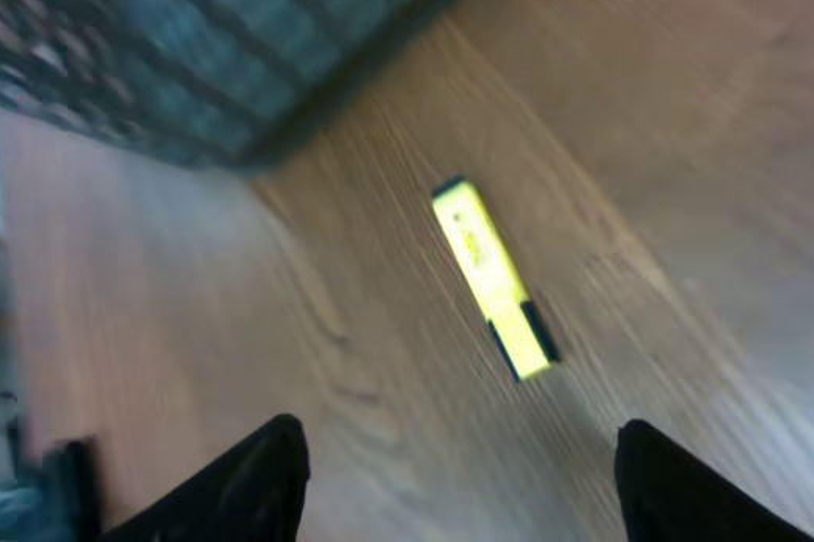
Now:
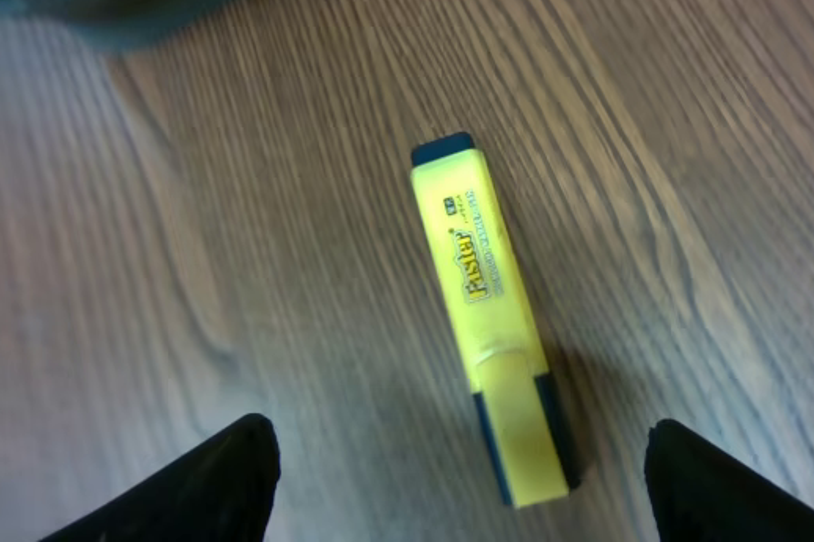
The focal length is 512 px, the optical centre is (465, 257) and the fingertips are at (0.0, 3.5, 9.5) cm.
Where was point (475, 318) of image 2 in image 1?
[481, 277]
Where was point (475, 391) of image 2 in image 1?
[487, 321]
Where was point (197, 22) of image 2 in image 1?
[295, 152]
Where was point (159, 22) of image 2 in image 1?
[275, 156]
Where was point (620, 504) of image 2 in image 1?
[588, 370]
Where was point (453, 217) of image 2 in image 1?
[459, 223]
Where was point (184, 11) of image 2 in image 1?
[289, 148]
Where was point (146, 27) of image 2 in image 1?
[268, 160]
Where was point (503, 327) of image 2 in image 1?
[498, 279]
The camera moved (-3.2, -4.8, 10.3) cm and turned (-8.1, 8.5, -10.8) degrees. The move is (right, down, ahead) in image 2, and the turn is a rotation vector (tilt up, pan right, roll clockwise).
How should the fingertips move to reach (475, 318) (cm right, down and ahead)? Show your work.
In image 1: (481, 277)
Lens distortion: small
Without the rotation = (481, 277) rotated by (8.1, -8.5, 10.8) degrees = (408, 200)
Disparity in y = 200 - 318 = -118 px
Pixels from centre = 200 - 257 = -57 px
Depth = (focal length · move down - pixels from centre · move ahead) / disparity = (512 · (-4.8) - (-57) · 10.3) / (-118) = (-2457.6 - (-587.1)) / (-118) = -1870.5 / (-118) = 15.9 cm
Right of the camera = (x - centre x) · depth / focal length = (475 - 465) · 15.9 / 512 = 0.3 cm
Down from the camera = (y - centre y) · depth / focal length = (318 - 257) · 15.9 / 512 = 1.9 cm
Offset = (right, down, depth) - fingertips = (0.3, 1.9, 15.9) - (0.0, 3.5, 9.5) = (0.3, -1.6, 6.4) cm
Would the fingertips close on that exact spot? no
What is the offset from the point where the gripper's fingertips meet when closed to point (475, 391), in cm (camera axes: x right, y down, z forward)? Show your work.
In image 1: (487, 321)
Lens distortion: small
Without the rotation = (487, 321) rotated by (8.1, -8.5, 10.8) degrees = (406, 245)
Disparity in y = 245 - 391 = -146 px
Pixels from centre = 245 - 257 = -12 px
Depth = (focal length · move down - pixels from centre · move ahead) / disparity = (512 · (-4.8) - (-12) · 10.3) / (-146) = (-2457.6 - (-123.6)) / (-146) = -2334 / (-146) = 16.0 cm
Right of the camera = (x - centre x) · depth / focal length = (475 - 465) · 16.0 / 512 = 0.3 cm
Down from the camera = (y - centre y) · depth / focal length = (391 - 257) · 16.0 / 512 = 4.2 cm
Offset = (right, down, depth) - fingertips = (0.3, 4.2, 16.0) - (0.0, 3.5, 9.5) = (0.3, 0.7, 6.5) cm
Would the fingertips close on that exact spot? no
